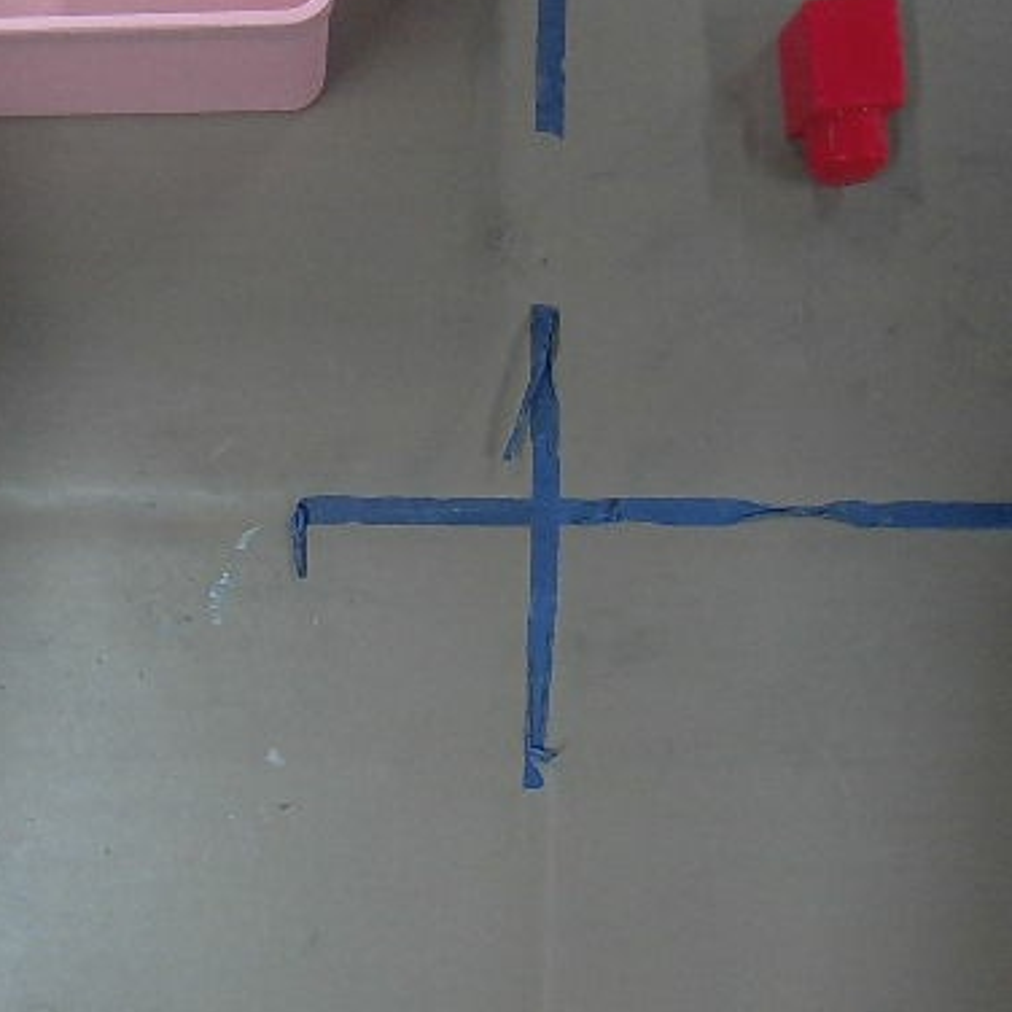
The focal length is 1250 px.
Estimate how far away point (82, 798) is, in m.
0.46
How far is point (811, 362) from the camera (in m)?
0.45
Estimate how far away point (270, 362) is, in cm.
44.9
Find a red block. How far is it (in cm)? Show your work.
Pixel: (841, 76)
Opposite edges: (781, 93), (904, 84)
Size in the image = sqrt((904 - 781)^2 + (93 - 84)^2) = 123 px
Actual size: about 4.1 cm
Distance = focal length * actual size / size in the image = 1250 * 4.1 / 123 = 41.7 cm
